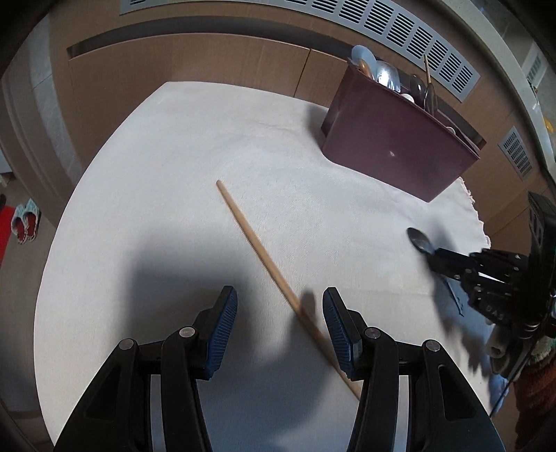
> What is the true 3D distance from point [135, 333] to point [174, 98] in centimeters?
approximately 26.6 cm
> Which is closest to the camera between point [428, 194] and the single wooden chopstick located at [256, 247]?
the single wooden chopstick located at [256, 247]
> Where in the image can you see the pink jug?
not in this picture
> Estimate how far from the lens the maroon utensil holder located at [395, 139] is. I need it in centimeters.
approximately 17.6 cm
> Measure how much further back point [250, 55] is relative to point [161, 194]. I need it in centimeters.
approximately 7.4 cm
